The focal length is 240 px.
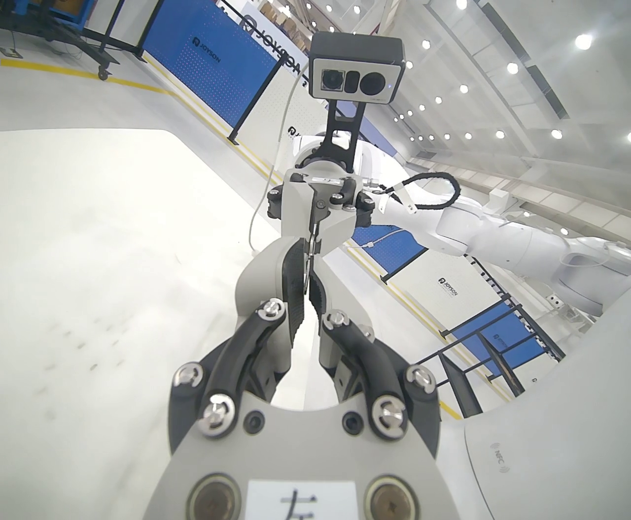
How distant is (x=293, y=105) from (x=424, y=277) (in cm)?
286.8

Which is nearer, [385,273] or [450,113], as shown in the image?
[385,273]

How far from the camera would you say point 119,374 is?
22.9cm

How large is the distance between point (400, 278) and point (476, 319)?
52.37 inches

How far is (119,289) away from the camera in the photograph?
27.9 centimetres

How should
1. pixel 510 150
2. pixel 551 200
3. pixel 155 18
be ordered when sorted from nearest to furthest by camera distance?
pixel 155 18, pixel 551 200, pixel 510 150

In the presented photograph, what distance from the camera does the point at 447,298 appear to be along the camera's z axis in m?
3.50

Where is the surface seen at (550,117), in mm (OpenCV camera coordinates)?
(4806, -2796, 4171)

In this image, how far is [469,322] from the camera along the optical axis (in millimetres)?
3528

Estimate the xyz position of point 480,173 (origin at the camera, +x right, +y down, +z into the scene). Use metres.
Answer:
(4.958, -2.466, 6.483)

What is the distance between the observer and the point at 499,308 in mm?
3296

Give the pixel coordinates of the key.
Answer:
[311,240]

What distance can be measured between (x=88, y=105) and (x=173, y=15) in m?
1.85

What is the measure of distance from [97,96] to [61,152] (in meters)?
2.04

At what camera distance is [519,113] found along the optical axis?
4.69 m

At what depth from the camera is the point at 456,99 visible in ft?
18.05

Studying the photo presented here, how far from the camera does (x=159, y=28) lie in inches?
95.70

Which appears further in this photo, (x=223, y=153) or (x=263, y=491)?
(x=223, y=153)
